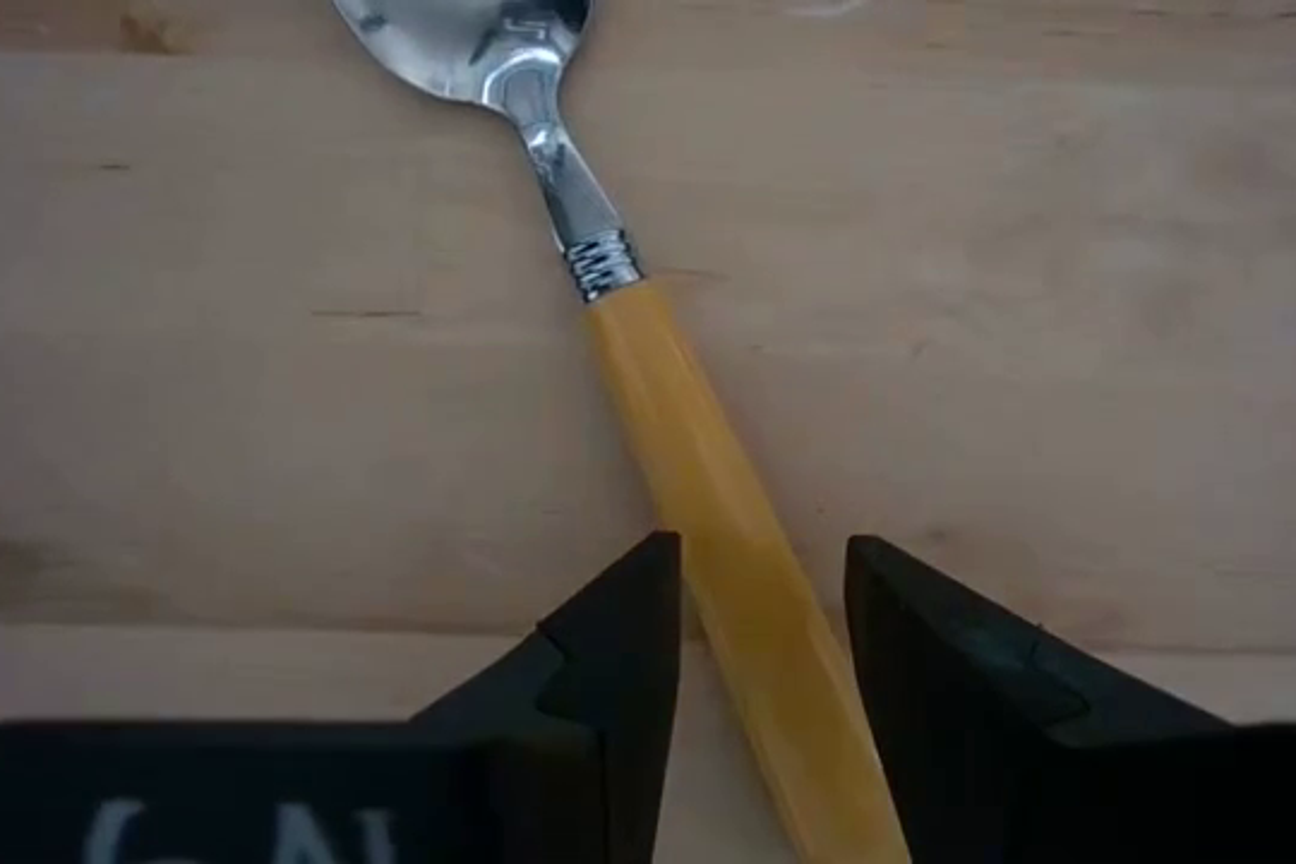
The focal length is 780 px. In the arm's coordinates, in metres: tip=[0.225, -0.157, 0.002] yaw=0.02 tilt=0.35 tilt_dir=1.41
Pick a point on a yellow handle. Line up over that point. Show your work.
Yellow handle: at (778, 651)
Spot straight below the gripper: (769, 570)
Error right in the image ~ 0.002 m
Error up in the image ~ -0.012 m
Image right, in the arm's axes = (cos(yaw), sin(yaw)) = (cos(0.02), sin(0.02)) = (1.000, 0.020)
Image up, in the arm's axes = (-sin(yaw), cos(yaw)) = (-0.020, 1.000)
Move = error right * image right + error up * image up = 0.002 * (1.000, 0.020) + (-0.012) * (-0.020, 1.000) = (0.002, -0.012) m
Goal = tip + move = (0.225, -0.157) + (0.002, -0.012) = (0.227, -0.169) m
Distance to move = sqrt(0.002**2 + (-0.012)**2) = 0.012 m
Lined up before the move (within 0.02 m)? 0.012 < 0.02, so yes
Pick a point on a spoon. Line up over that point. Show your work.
Spoon: at (481, 51)
Spot straight below the gripper: (769, 570)
Error right in the image ~ -0.043 m
Error up in the image ~ 0.080 m
Image right, in the arm's axes = (cos(yaw), sin(yaw)) = (cos(0.02), sin(0.02)) = (1.000, 0.020)
Image up, in the arm's axes = (-sin(yaw), cos(yaw)) = (-0.020, 1.000)
Move = error right * image right + error up * image up = -0.043 * (1.000, 0.020) + 0.080 * (-0.020, 1.000) = (-0.045, 0.079) m
Goal = tip + move = (0.225, -0.157) + (-0.045, 0.079) = (0.180, -0.078) m
Distance to move = sqrt((-0.045)**2 + 0.079**2) = 0.091 m
Lined up before the move (within 0.02 m)? 0.091 >= 0.02, so no
